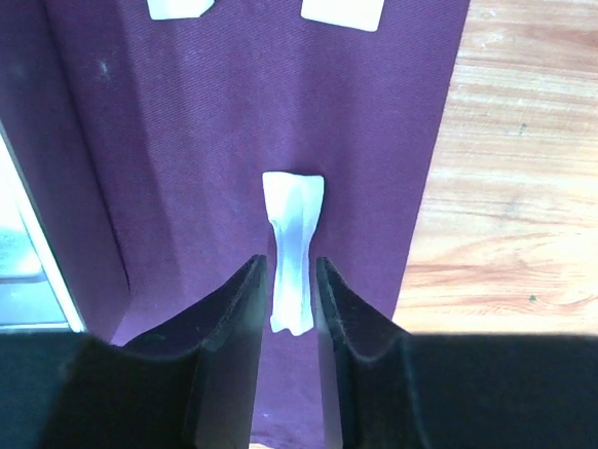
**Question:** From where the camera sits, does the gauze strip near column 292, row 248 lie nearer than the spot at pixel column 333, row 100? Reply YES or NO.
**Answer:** NO

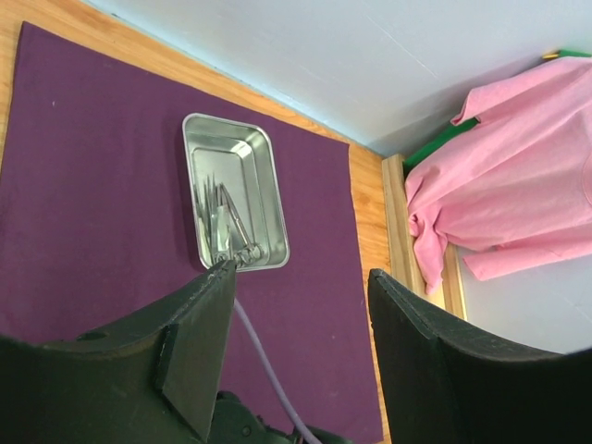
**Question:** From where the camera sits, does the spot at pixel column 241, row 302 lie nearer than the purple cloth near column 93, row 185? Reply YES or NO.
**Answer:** NO

